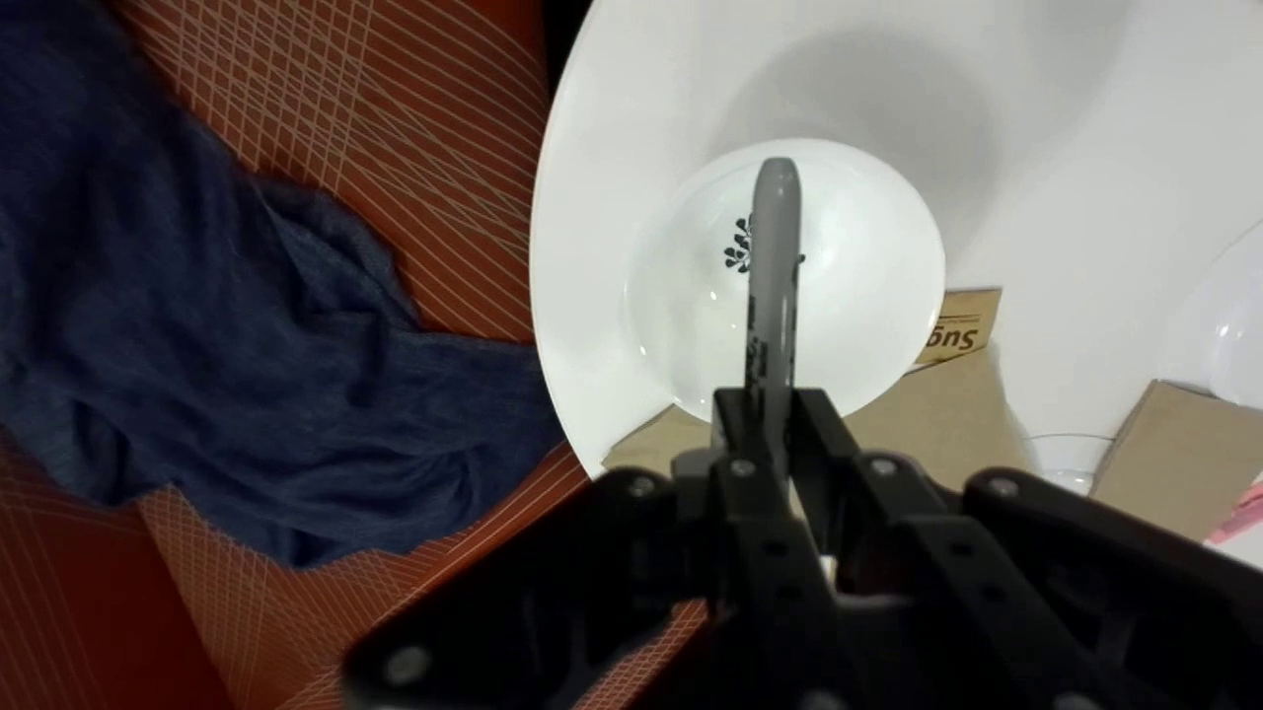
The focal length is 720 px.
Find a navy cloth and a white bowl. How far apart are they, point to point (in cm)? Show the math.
Navy cloth: at (225, 368), depth ≈ 69.7 cm
White bowl: at (870, 272), depth ≈ 36.8 cm
Offset in the image plane ≈ 51.8 cm
Depth offset = 69.7 − 36.8 = 32.9 cm
Straight-line distance = √(offset in the image plane² + depth offset²) = √(51.8² + 32.9²) = 61.4 cm
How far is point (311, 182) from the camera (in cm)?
66.8
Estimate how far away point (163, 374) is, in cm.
69.0
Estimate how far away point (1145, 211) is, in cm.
38.0
